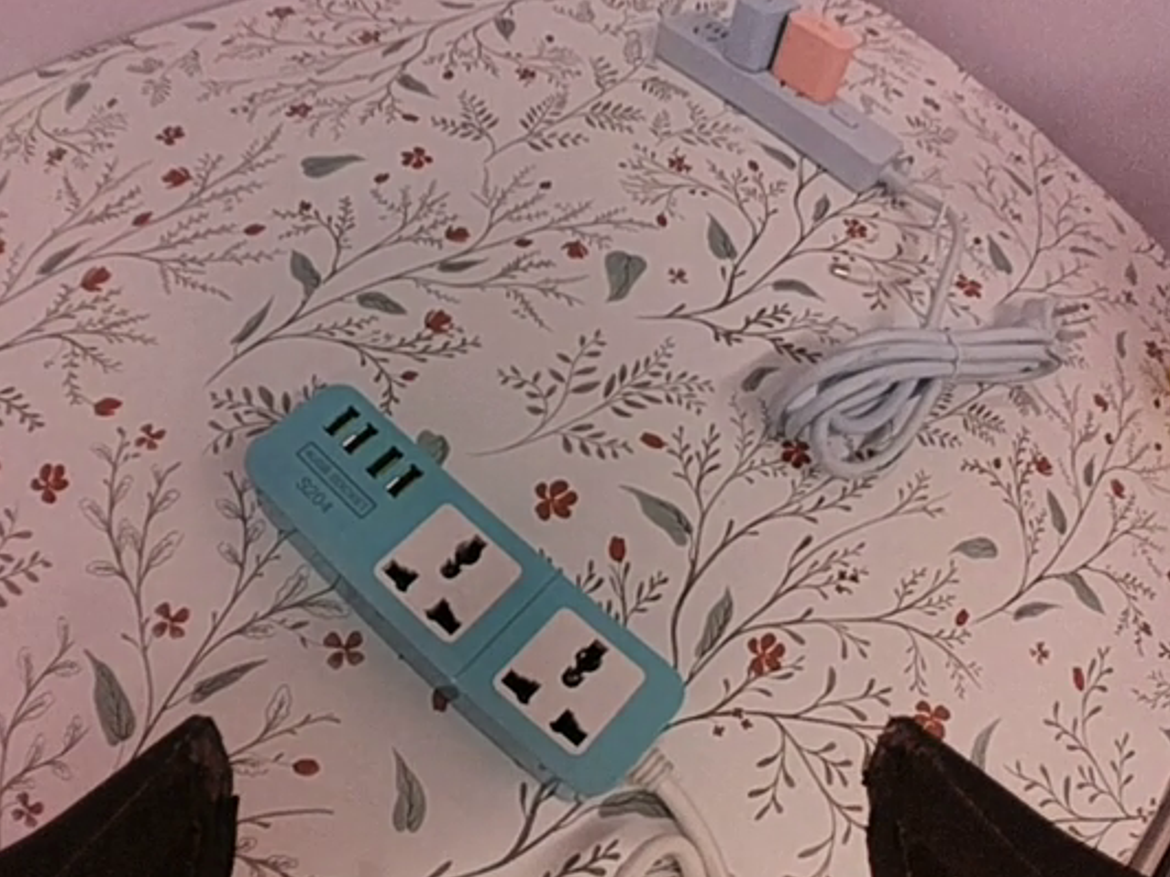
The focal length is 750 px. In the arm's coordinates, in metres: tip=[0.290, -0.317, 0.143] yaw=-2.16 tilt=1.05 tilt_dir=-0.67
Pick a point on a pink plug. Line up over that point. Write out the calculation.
Pink plug: pixel (814, 56)
Where the gripper would land: (484, 816)
Offset right in the picture ≈ 0.168 m
Offset up in the picture ≈ 0.376 m
Picture right, in the arm's axes = (cos(yaw), sin(yaw)) = (cos(-2.16), sin(-2.16)) = (-0.556, -0.831)
Picture up, in the arm's axes = (-sin(yaw), cos(yaw)) = (0.831, -0.556)
Move = offset right · picture right + offset up · picture up = 0.168 · (-0.556, -0.831) + 0.376 · (0.831, -0.556) = (0.219, -0.349) m
New position = tip + move = (0.290, -0.317) + (0.219, -0.349) = (0.509, -0.666) m
Distance to move = √(0.219² + (-0.349)²) = 0.412 m
Lined up before moving (within 0.02 m)? 0.412 ≥ 0.02, so no
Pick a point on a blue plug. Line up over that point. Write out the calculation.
Blue plug: pixel (755, 31)
Where the gripper would land: (484, 816)
Offset right in the picture ≈ 0.135 m
Offset up in the picture ≈ 0.392 m
Picture right, in the arm's axes = (cos(yaw), sin(yaw)) = (cos(-2.16), sin(-2.16)) = (-0.556, -0.831)
Picture up, in the arm's axes = (-sin(yaw), cos(yaw)) = (0.831, -0.556)
Move = offset right · picture right + offset up · picture up = 0.135 · (-0.556, -0.831) + 0.392 · (0.831, -0.556) = (0.251, -0.330) m
New position = tip + move = (0.290, -0.317) + (0.251, -0.330) = (0.541, -0.647) m
Distance to move = √(0.251² + (-0.330)²) = 0.415 m
Lined up before moving (within 0.02 m)? 0.415 ≥ 0.02, so no
